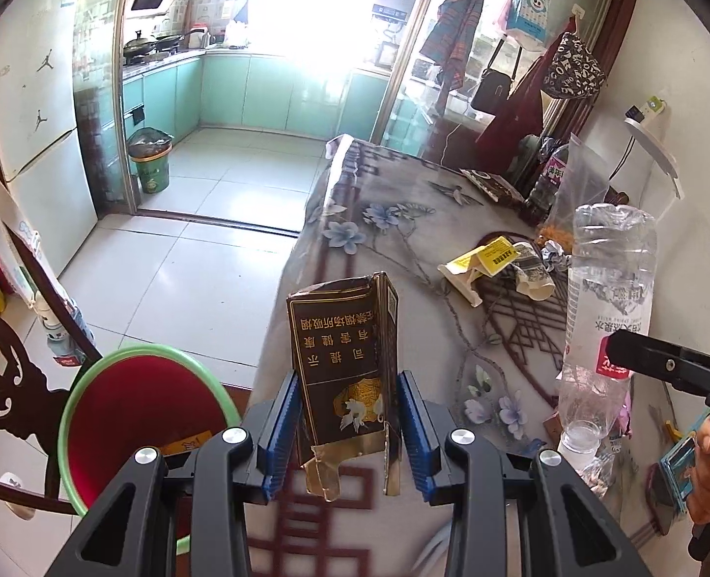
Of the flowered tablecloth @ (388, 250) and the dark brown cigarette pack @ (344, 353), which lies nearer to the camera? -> the dark brown cigarette pack
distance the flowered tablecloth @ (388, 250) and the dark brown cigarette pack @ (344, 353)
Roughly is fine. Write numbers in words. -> three hundred eight millimetres
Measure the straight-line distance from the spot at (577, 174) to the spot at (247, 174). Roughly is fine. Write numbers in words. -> one thousand eight hundred sixty-three millimetres
